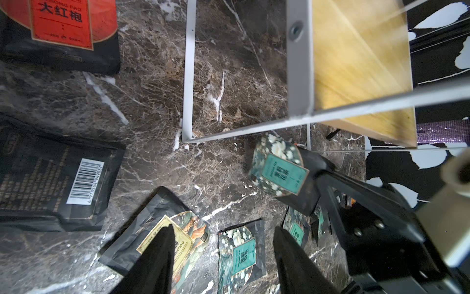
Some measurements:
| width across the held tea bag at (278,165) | 3.0 in |
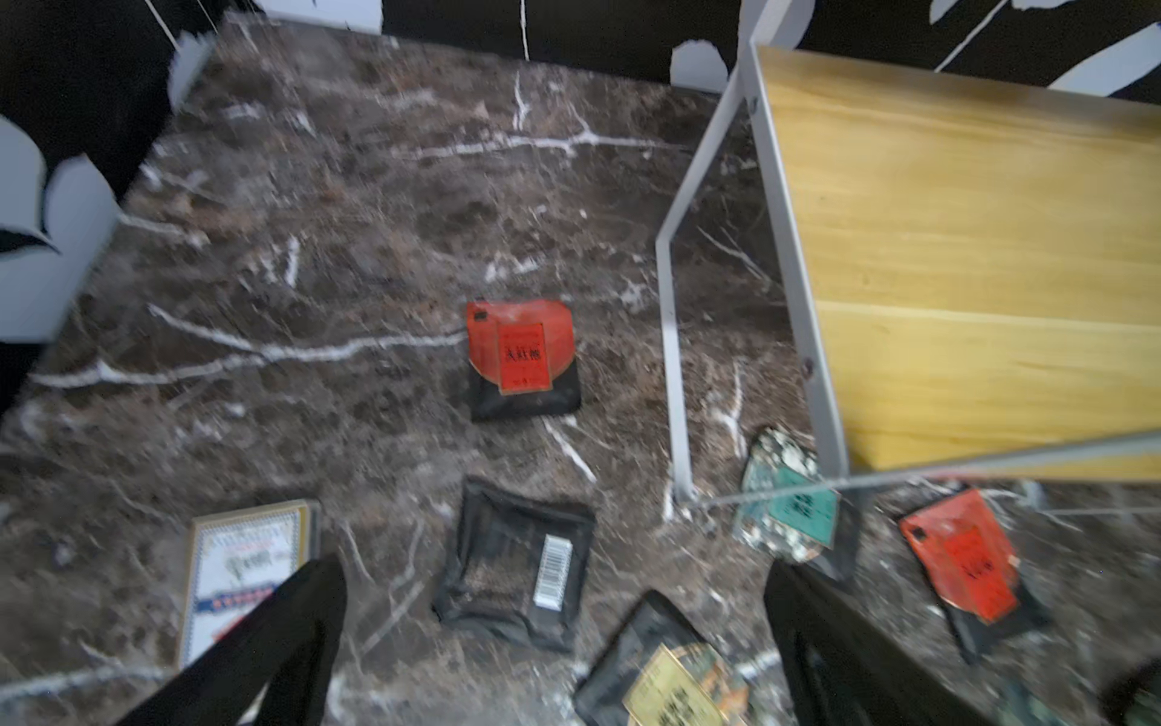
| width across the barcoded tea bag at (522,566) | 3.5 in |
